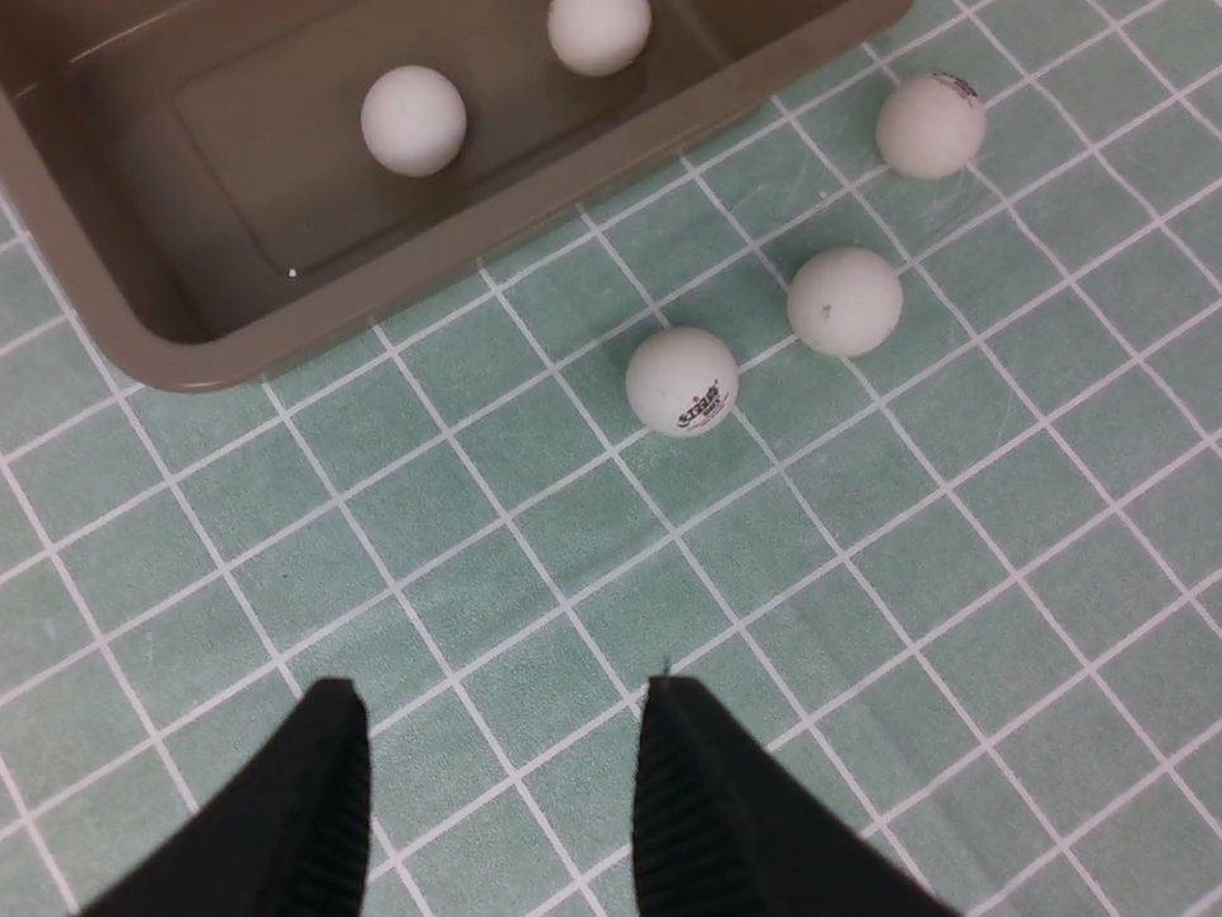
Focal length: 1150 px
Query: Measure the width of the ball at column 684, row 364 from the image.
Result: Just about 0.038 metres.
